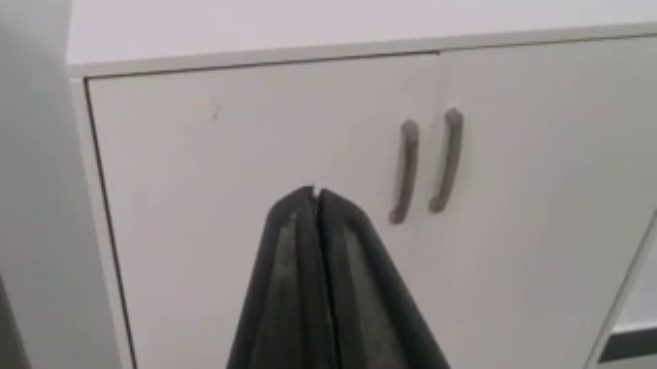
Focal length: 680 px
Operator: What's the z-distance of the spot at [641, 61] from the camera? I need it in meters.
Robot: About 0.538 m from the camera.
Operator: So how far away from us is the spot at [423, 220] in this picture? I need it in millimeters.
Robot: 571 mm.
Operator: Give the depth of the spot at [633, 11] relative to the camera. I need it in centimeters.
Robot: I'd estimate 54.5 cm.
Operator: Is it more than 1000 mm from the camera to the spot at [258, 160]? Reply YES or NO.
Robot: NO
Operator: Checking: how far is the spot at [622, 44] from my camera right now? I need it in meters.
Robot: Depth: 0.526 m.
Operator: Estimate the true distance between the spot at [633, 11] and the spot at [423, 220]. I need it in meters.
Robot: It comes to 0.216 m.
